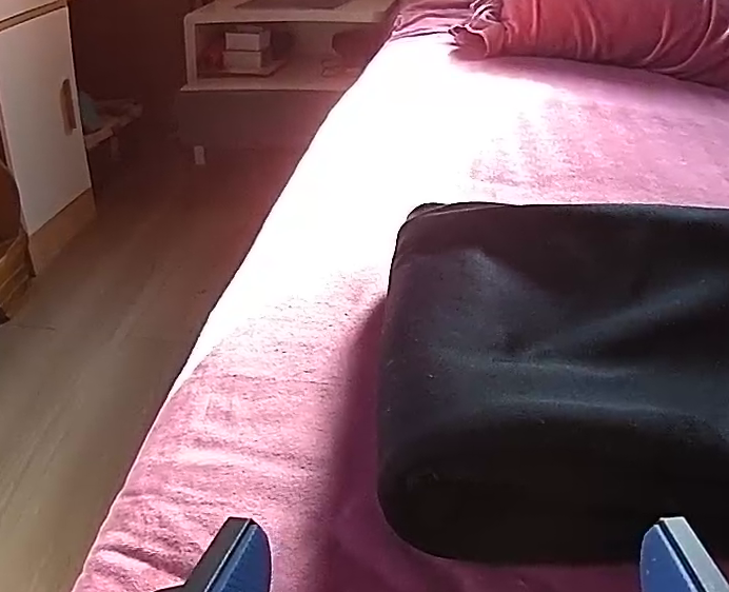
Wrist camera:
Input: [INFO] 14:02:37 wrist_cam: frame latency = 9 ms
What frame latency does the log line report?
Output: 9 ms
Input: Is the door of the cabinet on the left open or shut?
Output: Shut
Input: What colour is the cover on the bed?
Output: Pink
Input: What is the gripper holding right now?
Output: The gripper does not appear to be holding anything.
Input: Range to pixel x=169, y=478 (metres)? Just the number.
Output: 0.316
